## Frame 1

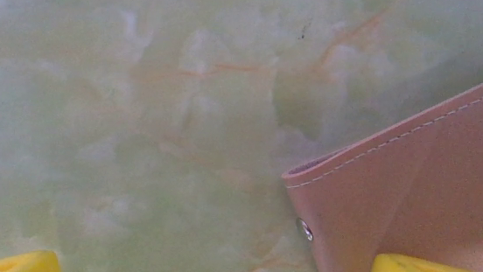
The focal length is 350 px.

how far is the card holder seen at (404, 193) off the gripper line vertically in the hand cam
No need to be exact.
2 centimeters up.
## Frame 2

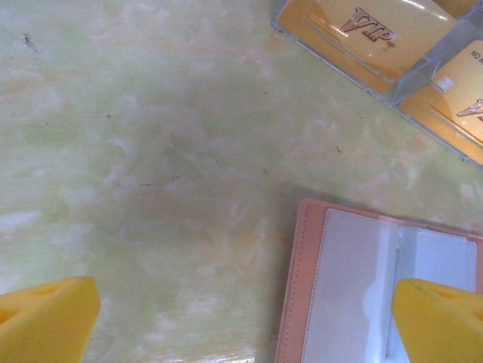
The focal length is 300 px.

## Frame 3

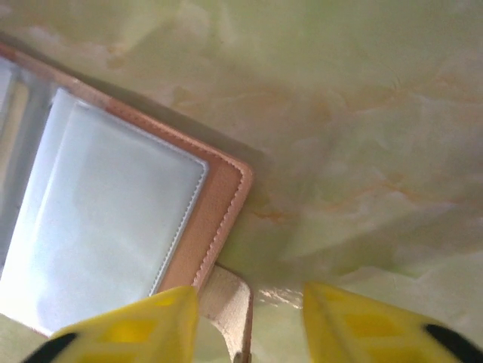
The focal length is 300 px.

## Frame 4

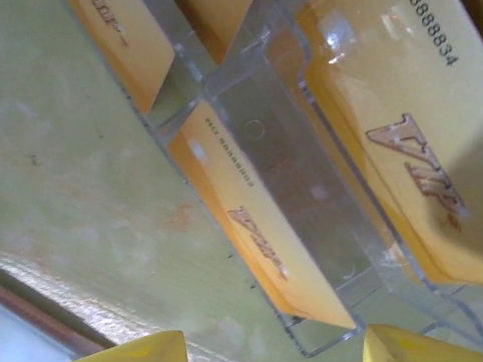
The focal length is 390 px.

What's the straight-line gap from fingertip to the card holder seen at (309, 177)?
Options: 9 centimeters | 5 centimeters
9 centimeters
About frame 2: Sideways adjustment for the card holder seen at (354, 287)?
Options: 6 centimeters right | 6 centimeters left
6 centimeters right
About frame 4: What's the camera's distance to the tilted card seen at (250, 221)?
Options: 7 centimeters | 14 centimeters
14 centimeters
